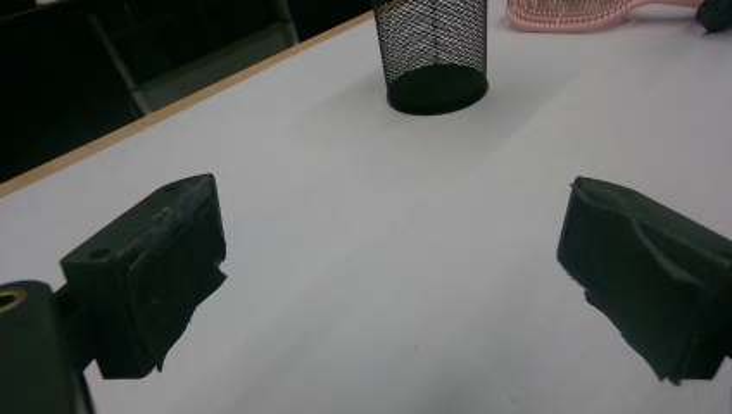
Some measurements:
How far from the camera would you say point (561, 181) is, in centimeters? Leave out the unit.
20.6
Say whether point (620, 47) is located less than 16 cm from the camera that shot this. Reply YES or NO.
NO
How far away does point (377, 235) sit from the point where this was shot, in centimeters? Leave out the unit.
20.2
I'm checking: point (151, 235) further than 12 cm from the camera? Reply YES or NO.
NO
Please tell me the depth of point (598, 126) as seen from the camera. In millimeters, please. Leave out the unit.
237
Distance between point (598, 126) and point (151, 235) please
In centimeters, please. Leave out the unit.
25.9
